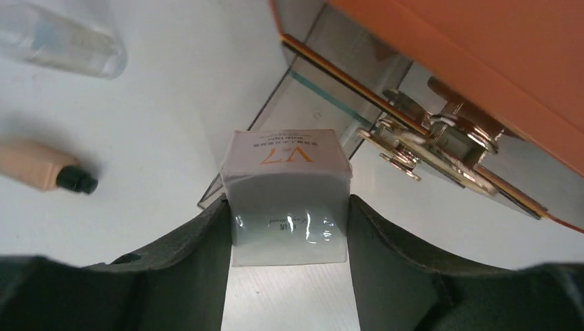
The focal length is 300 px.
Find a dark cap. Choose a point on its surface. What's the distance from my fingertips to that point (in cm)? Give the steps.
Where the fingertips would meet: pixel (291, 199), depth ≈ 14.9 cm
Dark cap: pixel (76, 181), depth ≈ 27.6 cm
Forward = object depth - fingertip depth = 27.6 - 14.9 = 12.7 cm
Right of the fingertips ≈ -20.3 cm
Down from the fingertips ≈ -0.3 cm
Distance = sqrt(forward^2 + right^2 + down^2) = sqrt(12.7^2 + (-20.3)^2 + (-0.3)^2) = 23.9 cm
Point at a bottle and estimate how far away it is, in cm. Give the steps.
Location: (35, 165)
Edges: (39, 188), (53, 149)
Span in the image = sqrt((53 - 39)^2 + (188 - 149)^2) = 41 px
True span ≈ 3.9 cm
Depth = focal length * true span / span in the image = 300 * 3.9 / 41 = 28.5 cm
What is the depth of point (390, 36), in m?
0.070
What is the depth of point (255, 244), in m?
0.137
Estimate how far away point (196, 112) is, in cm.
28.7
